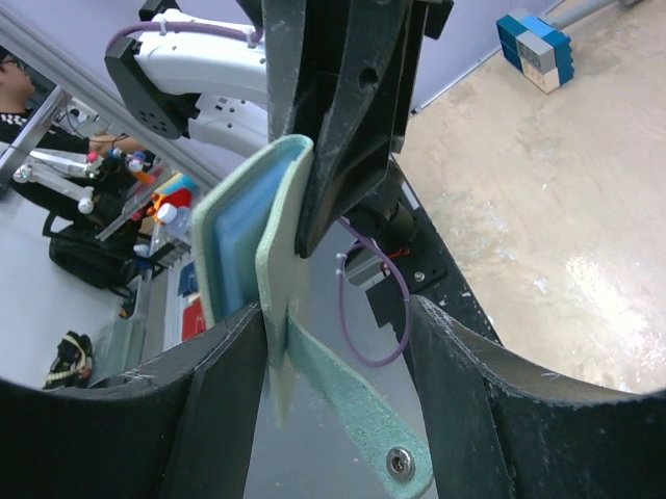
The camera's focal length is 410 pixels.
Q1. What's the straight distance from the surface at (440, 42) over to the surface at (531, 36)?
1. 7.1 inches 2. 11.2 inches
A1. 1

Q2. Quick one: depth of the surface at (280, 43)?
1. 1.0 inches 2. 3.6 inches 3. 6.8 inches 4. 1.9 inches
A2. 3

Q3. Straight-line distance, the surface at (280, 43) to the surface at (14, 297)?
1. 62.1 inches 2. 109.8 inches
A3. 2

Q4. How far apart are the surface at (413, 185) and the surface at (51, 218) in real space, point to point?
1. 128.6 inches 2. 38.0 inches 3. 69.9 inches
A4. 3

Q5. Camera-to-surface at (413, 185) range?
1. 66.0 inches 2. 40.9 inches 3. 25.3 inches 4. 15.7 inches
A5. 3

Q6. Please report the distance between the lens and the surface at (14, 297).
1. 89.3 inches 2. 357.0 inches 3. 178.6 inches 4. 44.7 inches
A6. 1

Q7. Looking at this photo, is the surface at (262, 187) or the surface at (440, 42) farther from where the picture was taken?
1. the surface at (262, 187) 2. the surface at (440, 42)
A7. 2

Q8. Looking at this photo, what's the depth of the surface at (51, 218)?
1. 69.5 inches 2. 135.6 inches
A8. 1

